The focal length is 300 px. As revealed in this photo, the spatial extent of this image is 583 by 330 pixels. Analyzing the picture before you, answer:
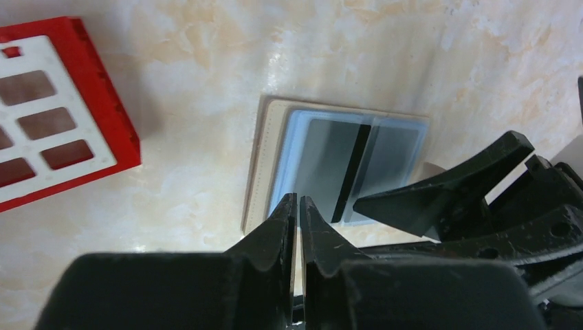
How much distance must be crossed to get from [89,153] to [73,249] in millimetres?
81

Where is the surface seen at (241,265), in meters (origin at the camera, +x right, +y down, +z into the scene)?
(-0.006, 0.011, 0.032)

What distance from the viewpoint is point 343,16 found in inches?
7.30

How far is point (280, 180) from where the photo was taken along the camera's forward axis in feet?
0.71

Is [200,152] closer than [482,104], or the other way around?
[200,152]

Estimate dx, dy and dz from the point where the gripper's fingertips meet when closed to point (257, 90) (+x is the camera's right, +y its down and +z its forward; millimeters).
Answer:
(-24, -65, 31)

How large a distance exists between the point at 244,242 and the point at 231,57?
0.384ft

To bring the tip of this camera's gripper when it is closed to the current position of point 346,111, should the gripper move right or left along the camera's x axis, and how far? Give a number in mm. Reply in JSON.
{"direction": "right", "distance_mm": 36}

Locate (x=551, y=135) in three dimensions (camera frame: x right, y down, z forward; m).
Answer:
(0.326, -0.037, 0.375)

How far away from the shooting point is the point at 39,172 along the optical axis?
4.70 inches

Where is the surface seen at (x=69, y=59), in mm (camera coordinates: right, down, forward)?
(-85, -40, 110)

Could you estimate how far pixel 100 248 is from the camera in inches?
7.01

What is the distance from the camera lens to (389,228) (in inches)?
11.86

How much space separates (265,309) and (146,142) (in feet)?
0.48

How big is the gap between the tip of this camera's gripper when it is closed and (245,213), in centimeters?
7.7

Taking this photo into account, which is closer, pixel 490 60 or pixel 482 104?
pixel 490 60

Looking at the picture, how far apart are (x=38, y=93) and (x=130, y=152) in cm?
3.8

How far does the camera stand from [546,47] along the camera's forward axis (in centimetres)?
29.3

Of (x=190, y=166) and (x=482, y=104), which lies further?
(x=482, y=104)

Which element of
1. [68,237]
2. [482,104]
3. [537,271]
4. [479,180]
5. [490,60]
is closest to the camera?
[537,271]

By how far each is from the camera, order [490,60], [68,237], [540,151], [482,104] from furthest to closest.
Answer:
[540,151] → [482,104] → [490,60] → [68,237]

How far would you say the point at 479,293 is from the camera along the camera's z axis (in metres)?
0.03

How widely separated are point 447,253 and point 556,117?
327 mm

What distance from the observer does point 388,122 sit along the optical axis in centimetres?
23.0

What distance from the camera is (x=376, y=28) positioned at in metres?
0.20

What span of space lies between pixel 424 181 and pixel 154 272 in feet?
0.70

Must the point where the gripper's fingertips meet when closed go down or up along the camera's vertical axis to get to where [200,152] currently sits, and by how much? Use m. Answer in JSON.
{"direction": "up", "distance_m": 0.027}
